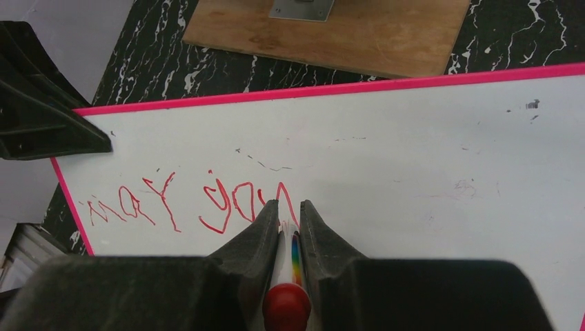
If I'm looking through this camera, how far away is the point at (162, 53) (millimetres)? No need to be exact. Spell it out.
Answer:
five hundred sixty-eight millimetres
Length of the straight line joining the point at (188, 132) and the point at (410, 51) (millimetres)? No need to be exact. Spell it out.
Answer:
two hundred eighty-five millimetres
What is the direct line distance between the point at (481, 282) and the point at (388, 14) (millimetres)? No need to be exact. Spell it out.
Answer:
four hundred twenty-one millimetres
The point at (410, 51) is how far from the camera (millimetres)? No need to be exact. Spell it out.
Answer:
three hundred sixty-one millimetres
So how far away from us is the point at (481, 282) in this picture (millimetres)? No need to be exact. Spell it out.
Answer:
thirty-three millimetres
